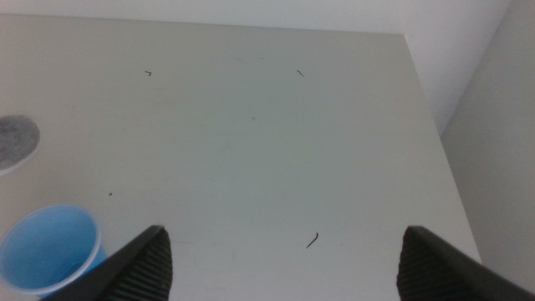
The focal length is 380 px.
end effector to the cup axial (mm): 164
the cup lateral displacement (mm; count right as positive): -185
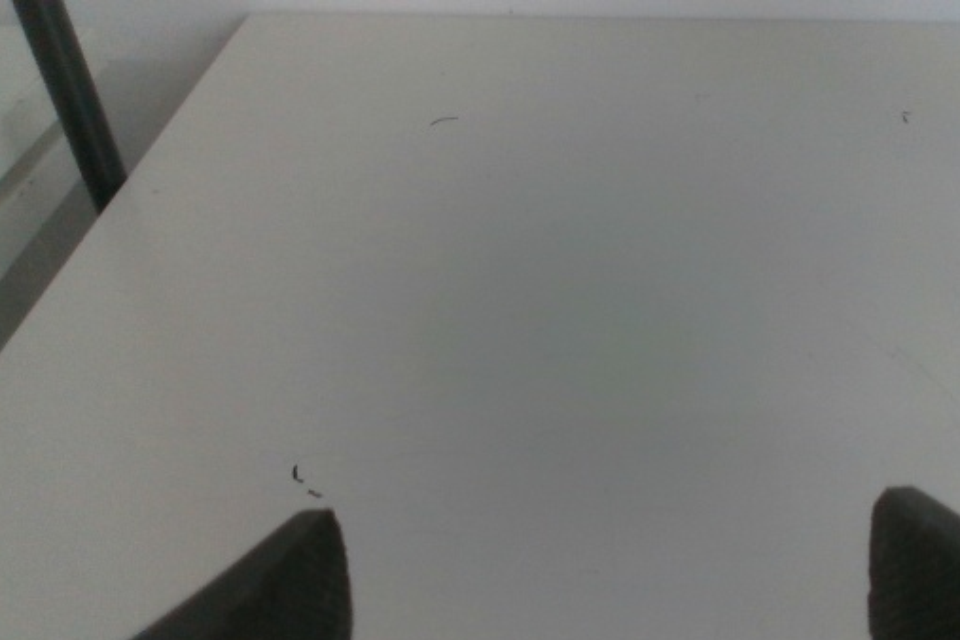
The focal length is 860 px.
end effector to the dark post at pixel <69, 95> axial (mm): 292
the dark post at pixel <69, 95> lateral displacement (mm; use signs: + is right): -232
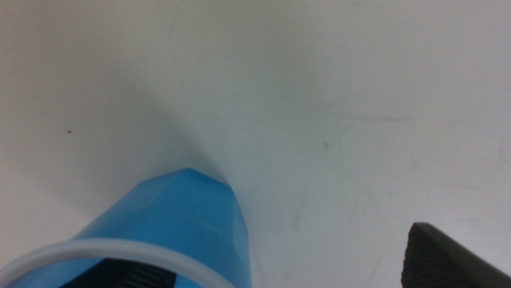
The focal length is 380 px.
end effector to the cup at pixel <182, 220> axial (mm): 10
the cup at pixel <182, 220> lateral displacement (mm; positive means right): -36
